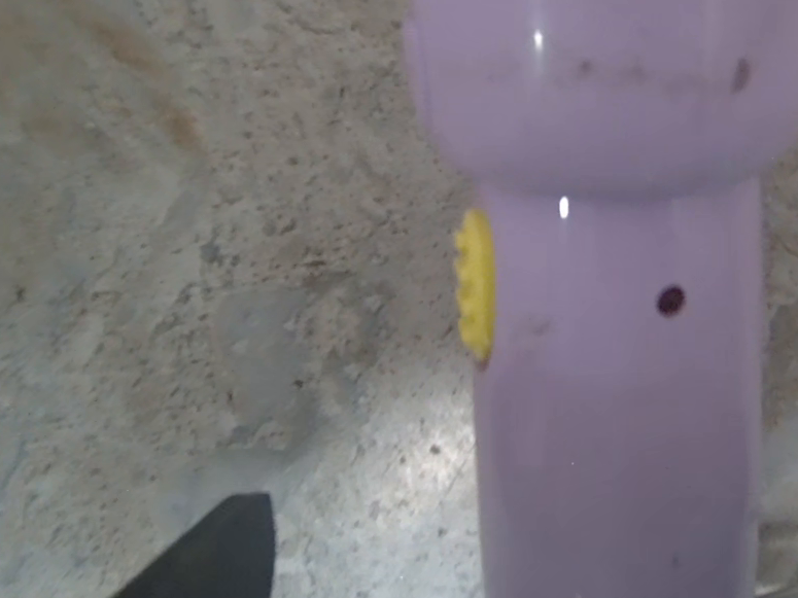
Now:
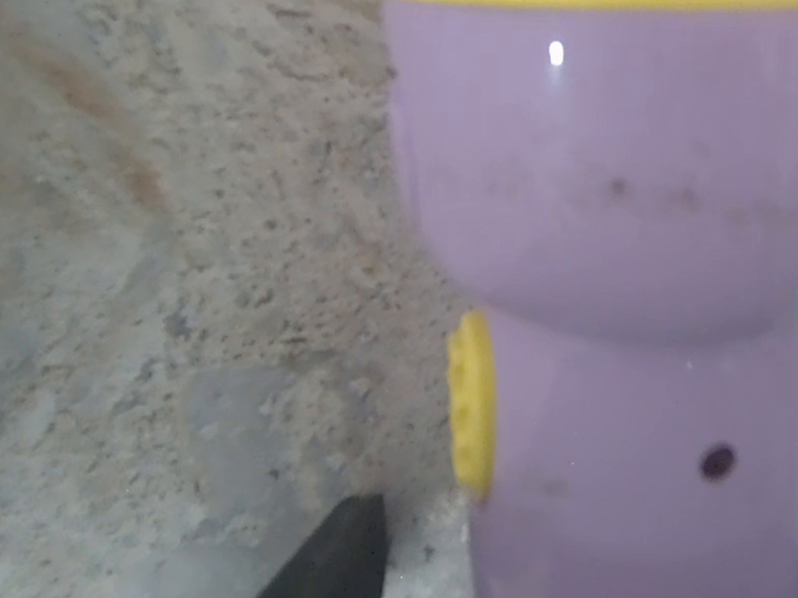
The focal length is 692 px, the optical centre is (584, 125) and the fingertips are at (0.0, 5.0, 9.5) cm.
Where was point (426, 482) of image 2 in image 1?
[432, 387]
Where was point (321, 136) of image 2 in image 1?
[336, 82]
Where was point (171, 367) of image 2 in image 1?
[206, 291]
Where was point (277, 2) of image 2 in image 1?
out of view
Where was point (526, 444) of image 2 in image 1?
[520, 298]
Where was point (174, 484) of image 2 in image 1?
[210, 395]
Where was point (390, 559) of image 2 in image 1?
[402, 457]
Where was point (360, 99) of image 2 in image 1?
[370, 49]
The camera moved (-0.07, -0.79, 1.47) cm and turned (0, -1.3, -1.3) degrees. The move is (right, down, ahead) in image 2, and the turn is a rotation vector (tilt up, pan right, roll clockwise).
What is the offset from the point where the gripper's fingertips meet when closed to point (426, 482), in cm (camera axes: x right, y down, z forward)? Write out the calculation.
In image 1: (432, 387)
Lens distortion: small
With the camera's turn undone = (432, 387) rotated by (0, 1.3, 1.3) degrees = (443, 382)
Disparity in y = 382 − 482 = -100 px
Pixels from centre = 382 − 125 = 257 px
Depth = (focal length × move down − pixels from centre × move ahead) / disparity = (692 × (-0.79) − 257 × 1.47) / (-100) = (-546.68 − 377.79) / (-100) = -924.47 / (-100) = 9.2 cm
Right of the camera ≈ -2.1 cm
Down from the camera ≈ 4.5 cm
From the fingertips = (right, down, depth) − fingertips = (-2.1, 4.5, 9.2) − (0.0, 5.0, 9.5) = (-2.1, -0.5, -0.3) cm
Would the fingertips close on that exact spot? maybe
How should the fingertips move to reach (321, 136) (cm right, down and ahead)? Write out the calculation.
In image 1: (336, 82)
Lens distortion: small
With the camera's turn undone = (336, 82) rotated by (0, 1.3, 1.3) degrees = (355, 77)
Disparity in y = 77 − 136 = -59 px
Pixels from centre = 77 − 125 = -48 px
Depth = (focal length × move down − pixels from centre × move ahead) / disparity = (692 × (-0.79) − (-48) × 1.47) / (-59) = (-546.68 − (-70.56)) / (-59) = -476.12 / (-59) = 8.1 cm
Right of the camera = (x − centre x) × depth / focal length = (321 − 584) × 8.1 / 692 = -3.1 cm
Down from the camera = (y − centre y) × depth / focal length = (136 − 125) × 8.1 / 692 = 0.1 cm
From the fingertips = (right, down, depth) − fingertips = (-3.1, 0.1, 8.1) − (0.0, 5.0, 9.5) = (-3.1, -4.9, -1.4) cm
Would the fingertips close on that exact spot? no
